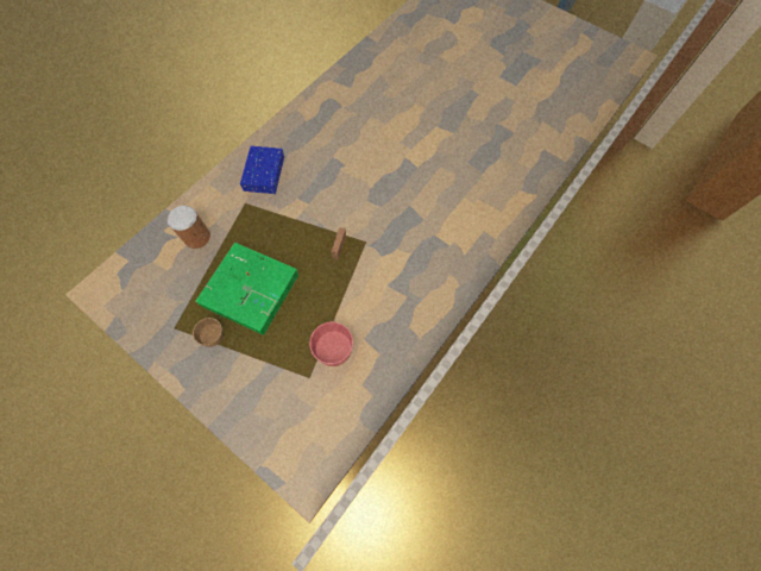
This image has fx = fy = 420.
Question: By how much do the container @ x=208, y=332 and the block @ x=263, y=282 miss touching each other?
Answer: Approx. 1.8 centimetres.

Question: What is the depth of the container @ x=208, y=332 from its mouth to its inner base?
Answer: Approx. 3.0 centimetres.

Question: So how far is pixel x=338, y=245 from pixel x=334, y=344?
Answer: Approx. 26.3 centimetres.

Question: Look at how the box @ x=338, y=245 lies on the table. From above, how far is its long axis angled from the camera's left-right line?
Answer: Approx. 76 degrees.

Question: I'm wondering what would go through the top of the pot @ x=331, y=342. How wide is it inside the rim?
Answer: Approx. 9.9 centimetres.

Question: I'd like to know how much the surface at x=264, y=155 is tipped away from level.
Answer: Approx. 0 degrees.

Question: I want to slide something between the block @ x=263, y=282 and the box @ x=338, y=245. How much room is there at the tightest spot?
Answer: Approx. 10.2 centimetres.

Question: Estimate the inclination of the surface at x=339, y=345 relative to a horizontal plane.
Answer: Approx. 0 degrees.

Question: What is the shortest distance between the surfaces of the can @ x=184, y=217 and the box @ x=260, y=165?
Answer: Approx. 15.3 centimetres.

